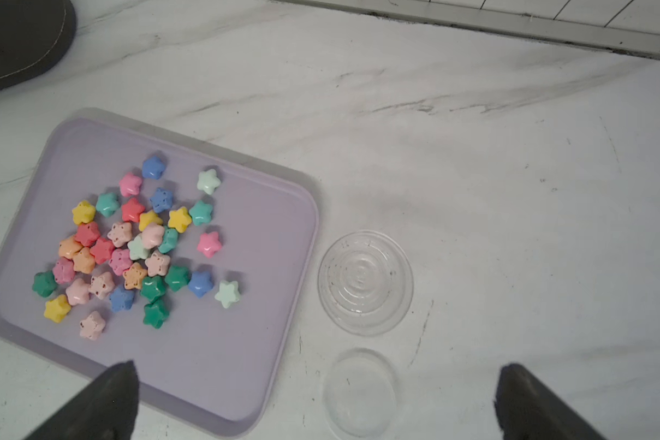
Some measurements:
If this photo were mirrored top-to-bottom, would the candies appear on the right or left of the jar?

left

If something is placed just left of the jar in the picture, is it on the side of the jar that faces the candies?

yes

